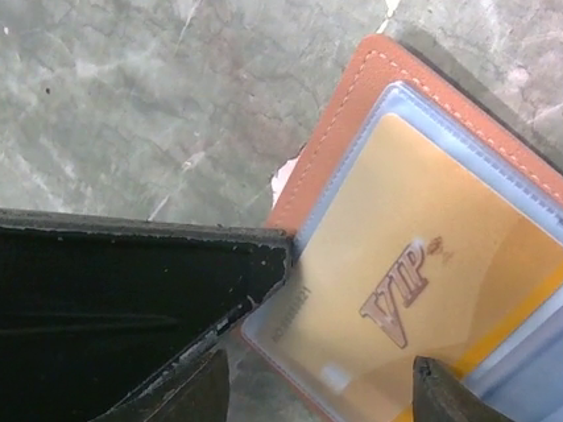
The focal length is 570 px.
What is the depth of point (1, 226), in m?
0.111
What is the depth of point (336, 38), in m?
0.139
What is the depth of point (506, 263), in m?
0.131
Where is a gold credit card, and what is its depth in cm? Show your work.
Pixel: (429, 268)
Edges: (317, 225), (484, 358)
Apparent size = sqrt((484 - 317)^2 + (358 - 225)^2) = 213 px
True size ≈ 5.6 cm
Distance = focal length * true size / apparent size = 570 * 5.6 / 213 = 15.0 cm
